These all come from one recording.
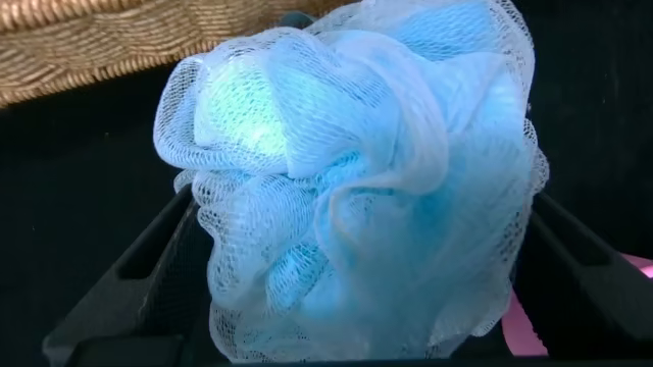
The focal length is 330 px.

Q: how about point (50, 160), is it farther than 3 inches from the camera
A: yes
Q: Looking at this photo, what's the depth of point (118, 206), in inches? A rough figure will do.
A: 7 inches
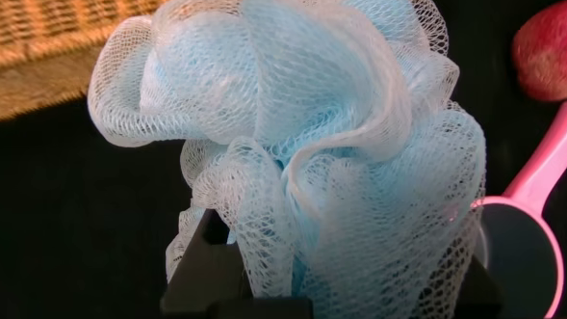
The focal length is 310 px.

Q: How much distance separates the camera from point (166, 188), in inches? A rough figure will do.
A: 8 inches
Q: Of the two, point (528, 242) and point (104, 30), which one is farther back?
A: point (528, 242)
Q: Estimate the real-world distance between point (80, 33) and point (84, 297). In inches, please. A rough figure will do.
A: 6 inches
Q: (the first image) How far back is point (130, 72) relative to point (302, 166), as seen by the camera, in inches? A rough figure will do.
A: 3 inches
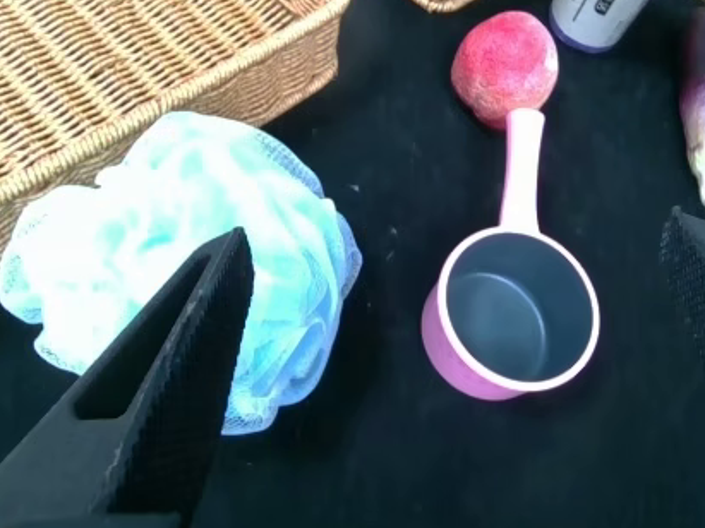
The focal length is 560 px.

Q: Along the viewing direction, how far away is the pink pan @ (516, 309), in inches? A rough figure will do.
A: 13 inches
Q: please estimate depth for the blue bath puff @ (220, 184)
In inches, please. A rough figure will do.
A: 9 inches
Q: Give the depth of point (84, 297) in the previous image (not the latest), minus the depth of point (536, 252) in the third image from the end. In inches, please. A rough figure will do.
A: 5 inches
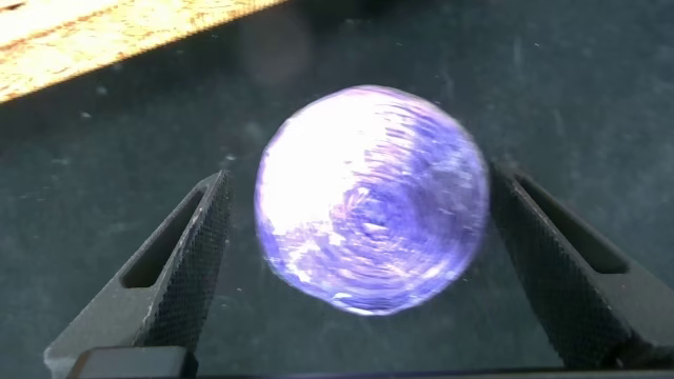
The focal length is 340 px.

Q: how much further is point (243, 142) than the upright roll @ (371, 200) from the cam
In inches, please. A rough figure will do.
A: 4 inches
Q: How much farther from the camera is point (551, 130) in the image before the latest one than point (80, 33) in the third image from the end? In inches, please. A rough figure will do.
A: 9 inches
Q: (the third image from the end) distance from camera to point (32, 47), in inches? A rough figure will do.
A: 6 inches
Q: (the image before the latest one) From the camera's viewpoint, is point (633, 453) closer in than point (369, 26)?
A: yes
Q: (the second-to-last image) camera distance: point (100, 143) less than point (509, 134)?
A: yes
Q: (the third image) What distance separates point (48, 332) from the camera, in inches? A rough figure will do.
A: 9 inches
